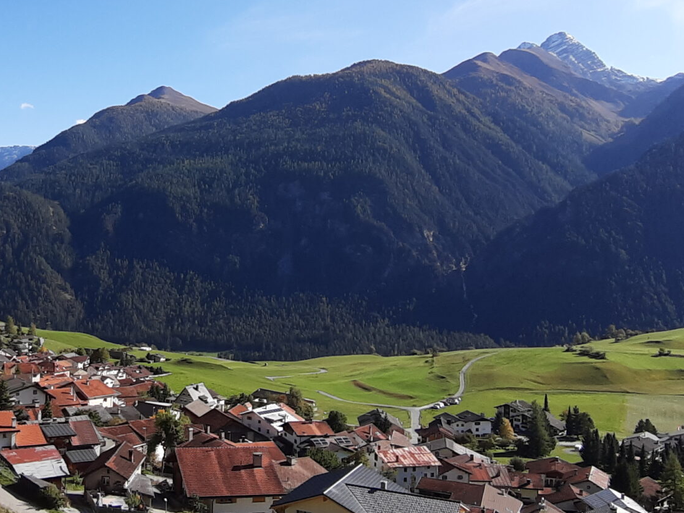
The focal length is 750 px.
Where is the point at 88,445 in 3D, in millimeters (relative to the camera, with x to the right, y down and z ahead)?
(-17593, 12992, 50371)

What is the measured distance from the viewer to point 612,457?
6934 cm

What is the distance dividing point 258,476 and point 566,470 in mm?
30803

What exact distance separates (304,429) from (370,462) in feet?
39.8

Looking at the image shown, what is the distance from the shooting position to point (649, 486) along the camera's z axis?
65046 millimetres

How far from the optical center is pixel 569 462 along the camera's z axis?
75.2 m

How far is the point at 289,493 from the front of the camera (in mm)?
39688

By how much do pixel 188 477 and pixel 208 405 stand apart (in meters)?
38.8

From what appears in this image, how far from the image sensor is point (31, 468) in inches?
1611

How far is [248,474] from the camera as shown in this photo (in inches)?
1729

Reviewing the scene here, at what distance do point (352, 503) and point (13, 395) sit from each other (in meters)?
42.3

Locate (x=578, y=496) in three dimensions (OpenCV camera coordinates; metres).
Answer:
(14.51, 15.46, 56.74)

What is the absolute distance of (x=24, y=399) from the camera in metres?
66.1

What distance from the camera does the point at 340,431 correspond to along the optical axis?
76735 millimetres

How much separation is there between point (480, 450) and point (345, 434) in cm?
1897

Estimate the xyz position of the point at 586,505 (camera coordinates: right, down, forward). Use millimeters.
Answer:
(14668, 15692, 55611)

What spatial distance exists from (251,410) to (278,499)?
130 ft

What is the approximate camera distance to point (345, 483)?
37899 mm
